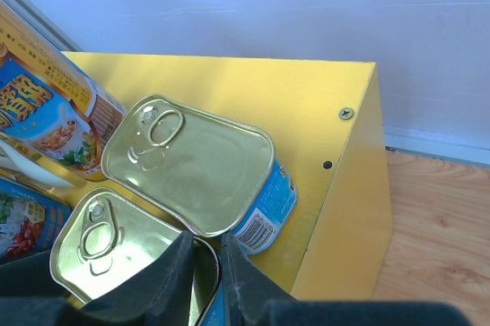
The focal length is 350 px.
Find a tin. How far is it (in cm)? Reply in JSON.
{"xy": [205, 167], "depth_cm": 16.6}
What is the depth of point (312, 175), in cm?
19.1
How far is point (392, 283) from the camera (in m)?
0.46
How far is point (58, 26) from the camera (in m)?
0.69
